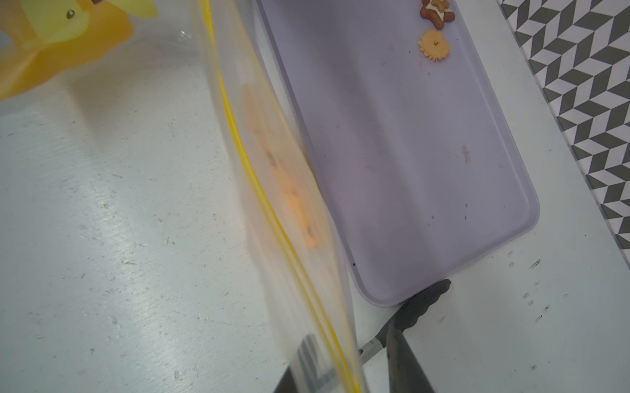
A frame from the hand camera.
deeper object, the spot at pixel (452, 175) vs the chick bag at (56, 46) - the spot at pixel (452, 175)
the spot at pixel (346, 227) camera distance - 0.266 meters
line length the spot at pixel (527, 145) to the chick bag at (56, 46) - 0.529 meters
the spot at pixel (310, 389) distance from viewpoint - 0.072 meters
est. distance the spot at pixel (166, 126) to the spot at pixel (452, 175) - 0.334 meters
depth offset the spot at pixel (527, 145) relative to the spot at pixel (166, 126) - 0.102 meters
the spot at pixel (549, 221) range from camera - 0.340 meters
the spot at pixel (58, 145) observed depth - 0.228 meters
